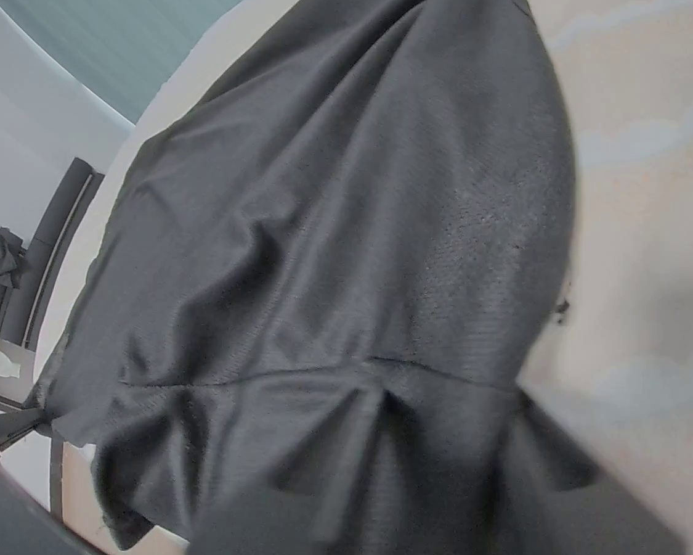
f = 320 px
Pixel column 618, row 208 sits 7.1 centimeters from the camera.
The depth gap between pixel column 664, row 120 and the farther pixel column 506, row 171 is 4.6 centimeters.
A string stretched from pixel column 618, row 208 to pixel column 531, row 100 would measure 5.4 centimeters.
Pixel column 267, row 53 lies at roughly 27.2 centimeters from the camera.
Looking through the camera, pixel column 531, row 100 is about 9.3 centimeters away.
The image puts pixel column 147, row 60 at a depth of 160.3 centimeters.
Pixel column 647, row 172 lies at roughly 6.6 centimeters from the camera.
